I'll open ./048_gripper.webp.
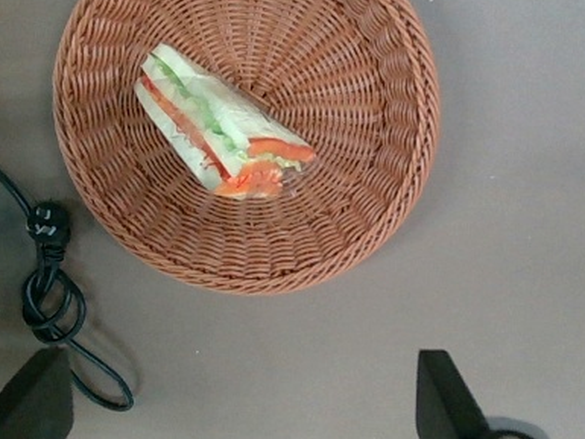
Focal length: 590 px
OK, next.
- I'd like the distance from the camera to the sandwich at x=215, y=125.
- Roughly 0.391 m from the viewpoint.
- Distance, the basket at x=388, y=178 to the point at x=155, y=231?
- Close to 0.197 m.
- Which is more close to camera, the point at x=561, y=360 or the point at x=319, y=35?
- I'd say the point at x=319, y=35.
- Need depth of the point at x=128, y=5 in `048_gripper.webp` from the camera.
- Around 0.436 m.
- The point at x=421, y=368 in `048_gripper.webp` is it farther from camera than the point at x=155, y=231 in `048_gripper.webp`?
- No
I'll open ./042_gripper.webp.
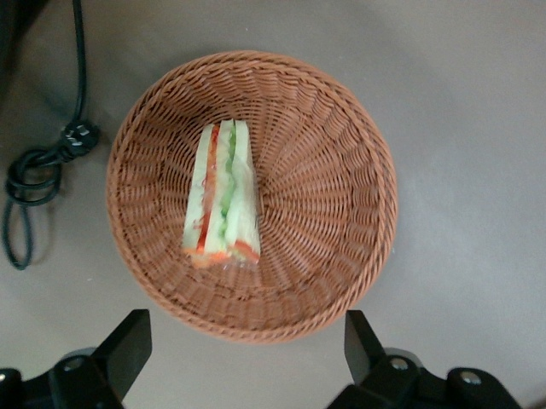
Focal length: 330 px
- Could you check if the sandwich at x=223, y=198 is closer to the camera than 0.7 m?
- Yes
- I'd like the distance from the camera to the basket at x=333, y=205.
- About 0.351 m.
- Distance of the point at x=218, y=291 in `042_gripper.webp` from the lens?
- The camera is 0.382 m from the point at x=218, y=291 in `042_gripper.webp`.
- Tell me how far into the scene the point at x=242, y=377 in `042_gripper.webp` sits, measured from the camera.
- The camera is 0.425 m from the point at x=242, y=377 in `042_gripper.webp`.
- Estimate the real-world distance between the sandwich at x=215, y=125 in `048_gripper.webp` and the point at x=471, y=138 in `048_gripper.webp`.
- Straight line: 0.219 m.
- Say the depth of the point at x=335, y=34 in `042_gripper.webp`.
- Looks like 0.331 m.
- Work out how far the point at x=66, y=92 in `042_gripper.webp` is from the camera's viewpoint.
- Around 0.383 m.
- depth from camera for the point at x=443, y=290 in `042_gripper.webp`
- It's about 0.365 m away.
